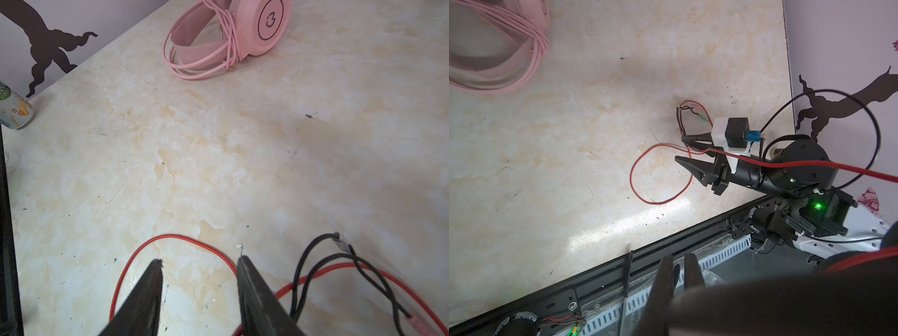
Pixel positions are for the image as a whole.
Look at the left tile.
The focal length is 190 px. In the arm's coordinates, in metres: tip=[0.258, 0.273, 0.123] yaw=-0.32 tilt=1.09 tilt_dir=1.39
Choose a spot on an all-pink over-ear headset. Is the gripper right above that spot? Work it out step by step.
All-pink over-ear headset: at (228, 38)
Going straight down, the gripper lands at: (224, 282)
Offset right in the picture ≈ 0.039 m
Offset up in the picture ≈ 0.286 m
Picture right, in the arm's axes = (cos(yaw), sin(yaw)) = (cos(-0.32), sin(-0.32)) = (0.949, -0.315)
Picture up, in the arm's axes = (-sin(yaw), cos(yaw)) = (0.315, 0.949)
Move = offset right × picture right + offset up × picture up = 0.039 × (0.949, -0.315) + 0.286 × (0.315, 0.949) = (0.127, 0.259) m
New position = tip + move = (0.258, 0.273) + (0.127, 0.259) = (0.385, 0.532) m
Length of the move = √(0.127² + 0.259²) = 0.288 m
Lined up (within 0.02 m)? 0.288 ≥ 0.02, so no
